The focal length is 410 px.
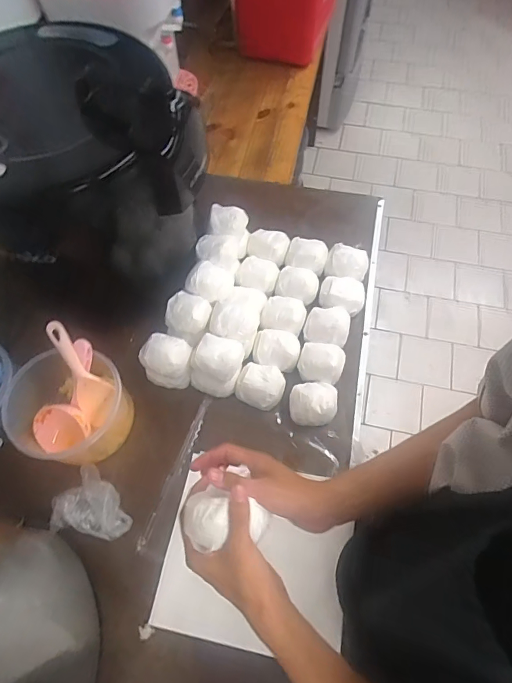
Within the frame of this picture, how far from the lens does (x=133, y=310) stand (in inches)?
31.58

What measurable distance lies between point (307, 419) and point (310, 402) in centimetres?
3.2

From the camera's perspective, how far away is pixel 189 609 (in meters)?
0.619

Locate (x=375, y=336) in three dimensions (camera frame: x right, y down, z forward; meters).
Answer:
(0.497, -0.020, 1.717)

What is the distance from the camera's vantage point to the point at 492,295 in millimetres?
1753

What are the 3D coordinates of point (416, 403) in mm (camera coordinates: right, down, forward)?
(611, 238, 1579)

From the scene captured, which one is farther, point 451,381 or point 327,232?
point 451,381

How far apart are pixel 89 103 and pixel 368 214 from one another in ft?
1.998

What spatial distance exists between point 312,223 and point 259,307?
0.926 ft

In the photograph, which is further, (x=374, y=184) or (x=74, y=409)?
(x=374, y=184)

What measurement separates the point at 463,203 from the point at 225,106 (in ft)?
4.403

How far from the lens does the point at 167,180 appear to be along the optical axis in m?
0.579

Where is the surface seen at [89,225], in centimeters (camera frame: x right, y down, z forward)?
(-27.8, -19.3, 69.2)

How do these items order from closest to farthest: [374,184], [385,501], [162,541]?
1. [385,501]
2. [162,541]
3. [374,184]

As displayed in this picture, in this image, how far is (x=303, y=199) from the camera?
96.2 cm

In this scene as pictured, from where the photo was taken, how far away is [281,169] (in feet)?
3.628

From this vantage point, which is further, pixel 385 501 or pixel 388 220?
pixel 388 220

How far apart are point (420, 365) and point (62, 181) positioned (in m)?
1.448

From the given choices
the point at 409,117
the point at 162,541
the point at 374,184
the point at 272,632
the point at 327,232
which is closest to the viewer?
the point at 272,632

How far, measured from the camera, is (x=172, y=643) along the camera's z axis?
0.594m

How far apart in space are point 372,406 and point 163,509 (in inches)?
42.04

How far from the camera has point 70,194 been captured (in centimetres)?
64.5

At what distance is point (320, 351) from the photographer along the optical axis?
2.456 feet
